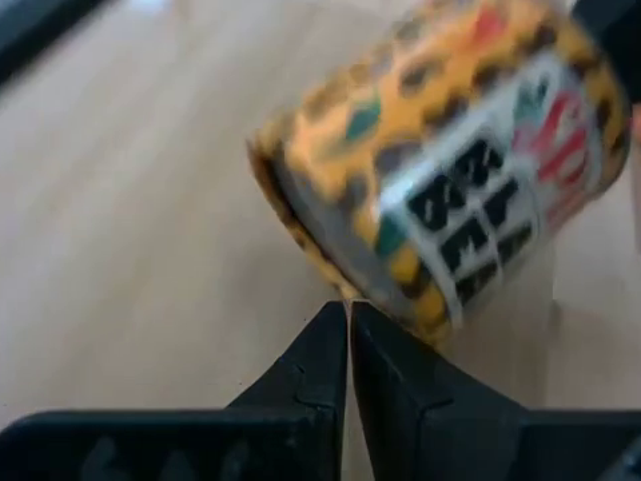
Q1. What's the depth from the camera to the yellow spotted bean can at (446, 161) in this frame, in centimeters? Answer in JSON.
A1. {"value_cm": 7.2}

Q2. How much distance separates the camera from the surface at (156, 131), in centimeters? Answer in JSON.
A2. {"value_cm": 16.6}

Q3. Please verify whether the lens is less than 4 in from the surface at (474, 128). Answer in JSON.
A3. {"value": true}

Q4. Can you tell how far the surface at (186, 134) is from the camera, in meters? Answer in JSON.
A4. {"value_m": 0.168}

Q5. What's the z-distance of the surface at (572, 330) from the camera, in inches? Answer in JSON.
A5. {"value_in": 7.2}

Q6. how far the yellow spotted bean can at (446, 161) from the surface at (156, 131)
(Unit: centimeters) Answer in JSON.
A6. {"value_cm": 13.0}

